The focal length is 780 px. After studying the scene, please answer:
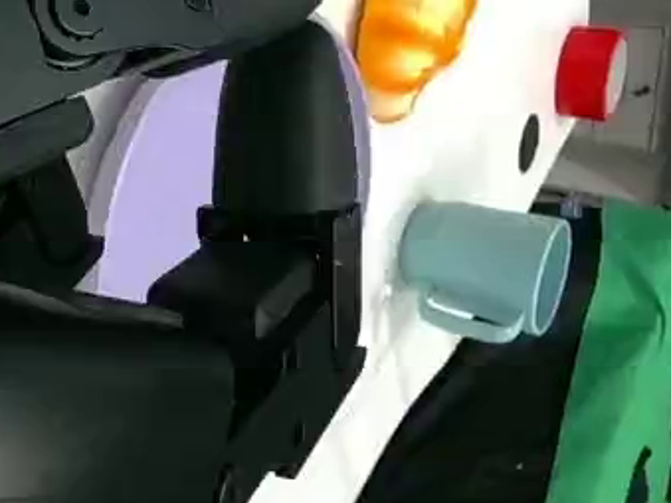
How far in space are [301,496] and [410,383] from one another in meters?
0.16

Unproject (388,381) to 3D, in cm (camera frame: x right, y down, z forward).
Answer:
(3.7, 9.3, 58.1)

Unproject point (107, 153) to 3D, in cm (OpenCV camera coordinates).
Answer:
(-7.9, -3.4, 26.0)

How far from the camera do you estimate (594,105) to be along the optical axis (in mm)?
787

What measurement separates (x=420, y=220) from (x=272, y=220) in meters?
0.43

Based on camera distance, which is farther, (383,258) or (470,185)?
(470,185)

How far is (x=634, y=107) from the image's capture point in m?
2.02

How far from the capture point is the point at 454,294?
52.6 centimetres

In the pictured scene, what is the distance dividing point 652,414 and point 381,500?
460 mm

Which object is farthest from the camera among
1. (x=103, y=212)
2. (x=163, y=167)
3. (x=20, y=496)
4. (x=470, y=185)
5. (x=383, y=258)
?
(x=470, y=185)

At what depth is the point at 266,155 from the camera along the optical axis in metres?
0.12

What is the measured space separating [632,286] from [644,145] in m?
1.04

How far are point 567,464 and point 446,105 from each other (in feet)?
2.00

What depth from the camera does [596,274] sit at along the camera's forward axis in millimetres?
1178

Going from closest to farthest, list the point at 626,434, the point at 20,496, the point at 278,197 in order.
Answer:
1. the point at 20,496
2. the point at 278,197
3. the point at 626,434

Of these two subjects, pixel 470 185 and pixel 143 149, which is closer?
pixel 143 149

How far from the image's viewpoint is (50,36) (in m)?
0.08

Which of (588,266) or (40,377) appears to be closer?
(40,377)

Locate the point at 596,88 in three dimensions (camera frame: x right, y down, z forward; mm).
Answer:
(250, -159, 769)

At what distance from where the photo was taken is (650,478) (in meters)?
1.30

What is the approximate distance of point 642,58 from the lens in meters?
1.92

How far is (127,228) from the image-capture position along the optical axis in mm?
284

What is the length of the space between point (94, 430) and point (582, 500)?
1.00 metres
